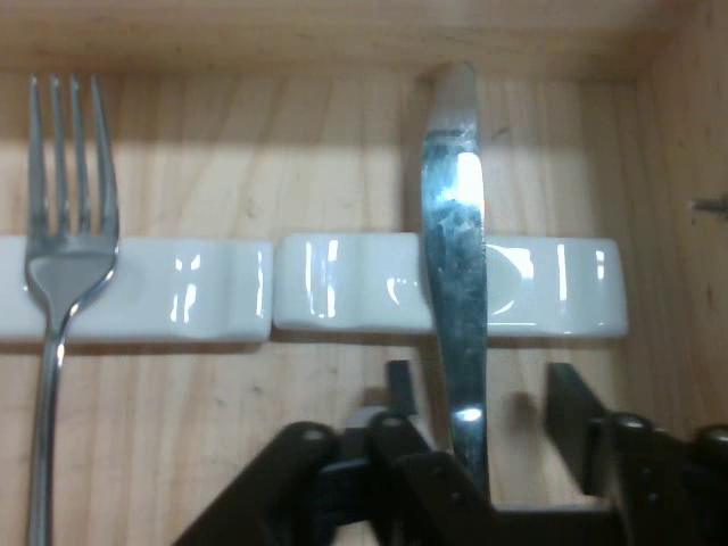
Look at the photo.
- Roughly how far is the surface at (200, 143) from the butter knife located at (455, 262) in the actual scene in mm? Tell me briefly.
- Straight line: 99 mm.
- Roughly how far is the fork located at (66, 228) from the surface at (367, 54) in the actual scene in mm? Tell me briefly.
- Straight line: 115 mm.
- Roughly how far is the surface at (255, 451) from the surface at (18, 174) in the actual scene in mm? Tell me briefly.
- Straight line: 124 mm.
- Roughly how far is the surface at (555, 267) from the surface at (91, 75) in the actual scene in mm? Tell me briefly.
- Straight line: 175 mm.
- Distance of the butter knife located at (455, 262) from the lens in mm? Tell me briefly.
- Estimated at 220 mm.
